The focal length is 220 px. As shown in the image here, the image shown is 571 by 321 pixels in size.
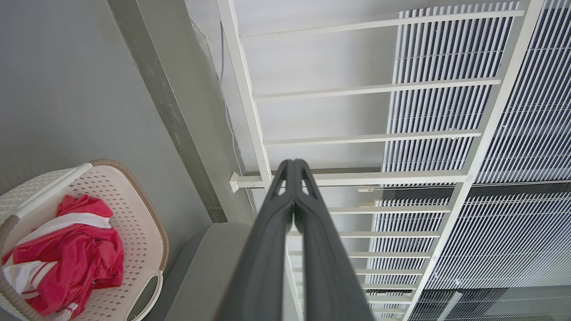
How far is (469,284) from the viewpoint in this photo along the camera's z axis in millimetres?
1405

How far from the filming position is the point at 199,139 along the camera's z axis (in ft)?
2.449

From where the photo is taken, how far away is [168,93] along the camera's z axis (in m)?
0.619

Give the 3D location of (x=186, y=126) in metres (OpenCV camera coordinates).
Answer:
(-0.306, -0.105, 0.682)

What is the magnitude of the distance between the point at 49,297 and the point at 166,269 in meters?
0.355

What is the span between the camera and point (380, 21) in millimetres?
572

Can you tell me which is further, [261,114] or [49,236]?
[261,114]

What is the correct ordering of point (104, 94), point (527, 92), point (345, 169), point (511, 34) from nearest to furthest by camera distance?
point (104, 94) < point (511, 34) < point (527, 92) < point (345, 169)

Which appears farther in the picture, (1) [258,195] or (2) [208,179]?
(1) [258,195]

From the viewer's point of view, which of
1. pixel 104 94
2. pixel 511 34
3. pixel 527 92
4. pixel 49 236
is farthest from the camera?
pixel 527 92

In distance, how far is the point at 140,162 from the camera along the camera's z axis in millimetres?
584

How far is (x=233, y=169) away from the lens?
3.350 feet

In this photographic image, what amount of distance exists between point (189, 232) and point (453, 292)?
1.758m

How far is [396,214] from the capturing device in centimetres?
107.7

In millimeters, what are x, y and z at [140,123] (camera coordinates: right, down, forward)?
(-392, -102, 591)

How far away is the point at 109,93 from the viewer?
1.631 ft

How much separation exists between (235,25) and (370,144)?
77.8cm

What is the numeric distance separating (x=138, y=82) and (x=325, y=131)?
77.5cm

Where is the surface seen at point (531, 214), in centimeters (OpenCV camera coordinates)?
(121.9, 26.9, 103.9)

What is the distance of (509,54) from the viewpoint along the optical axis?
0.611 meters

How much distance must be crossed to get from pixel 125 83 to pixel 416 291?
1650 millimetres

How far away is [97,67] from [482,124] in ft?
3.722

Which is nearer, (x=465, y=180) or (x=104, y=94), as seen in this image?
(x=104, y=94)
